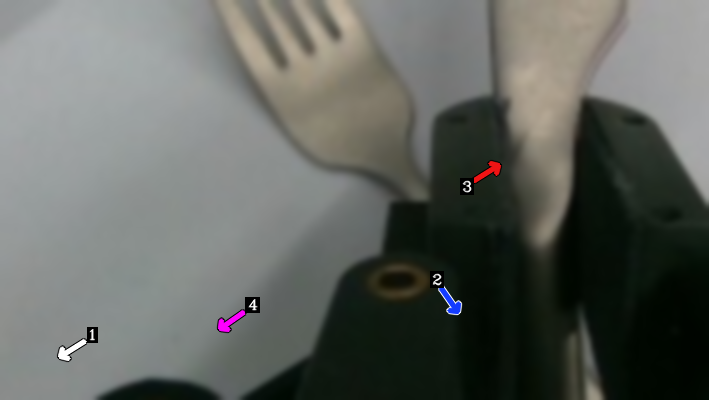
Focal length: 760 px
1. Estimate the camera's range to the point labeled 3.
8.7 cm
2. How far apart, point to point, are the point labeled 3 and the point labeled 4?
6.1 cm
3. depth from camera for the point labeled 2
6.7 cm
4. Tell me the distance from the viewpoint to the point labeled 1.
12.9 cm
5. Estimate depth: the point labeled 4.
12.9 cm
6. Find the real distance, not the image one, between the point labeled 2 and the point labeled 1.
8.3 cm
